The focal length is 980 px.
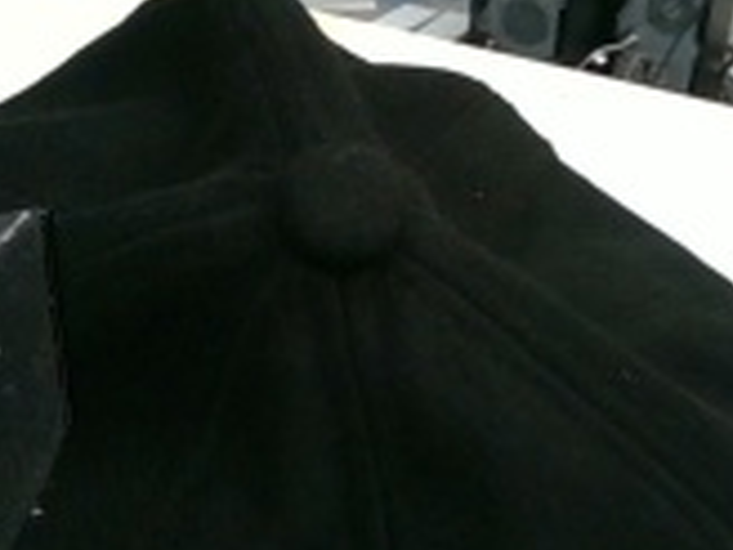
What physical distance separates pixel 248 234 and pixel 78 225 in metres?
0.029

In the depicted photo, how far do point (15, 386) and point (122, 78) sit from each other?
0.155m

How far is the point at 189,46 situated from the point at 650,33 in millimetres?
1612

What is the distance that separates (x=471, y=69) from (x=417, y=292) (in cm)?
33.9

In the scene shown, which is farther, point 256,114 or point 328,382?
point 256,114

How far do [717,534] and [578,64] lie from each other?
1591 millimetres

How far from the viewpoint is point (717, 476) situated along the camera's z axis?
146mm

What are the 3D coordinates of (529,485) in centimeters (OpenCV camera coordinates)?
(2.2, 2.9, 13.6)

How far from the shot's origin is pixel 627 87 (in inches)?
17.82

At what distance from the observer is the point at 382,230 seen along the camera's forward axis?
0.465ft

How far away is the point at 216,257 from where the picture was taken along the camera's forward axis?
0.147 meters

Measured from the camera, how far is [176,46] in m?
0.220

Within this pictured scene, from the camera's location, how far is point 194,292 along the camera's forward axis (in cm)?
14.7

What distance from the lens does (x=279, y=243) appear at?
14.5 centimetres

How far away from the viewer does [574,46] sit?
1.614 metres

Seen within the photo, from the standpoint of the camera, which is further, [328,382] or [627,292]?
[627,292]

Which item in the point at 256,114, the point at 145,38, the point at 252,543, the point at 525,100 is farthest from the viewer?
the point at 525,100

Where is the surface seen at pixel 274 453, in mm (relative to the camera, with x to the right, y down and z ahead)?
(-13, 25, 139)

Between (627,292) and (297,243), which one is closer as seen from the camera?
(297,243)

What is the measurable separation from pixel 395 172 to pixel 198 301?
1.40 inches

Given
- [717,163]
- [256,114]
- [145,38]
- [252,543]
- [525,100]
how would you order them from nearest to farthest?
[252,543] → [256,114] → [145,38] → [717,163] → [525,100]

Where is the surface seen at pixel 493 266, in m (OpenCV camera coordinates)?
(0.020, -0.002, 0.152)

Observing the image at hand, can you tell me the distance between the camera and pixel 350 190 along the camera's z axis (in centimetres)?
14.2
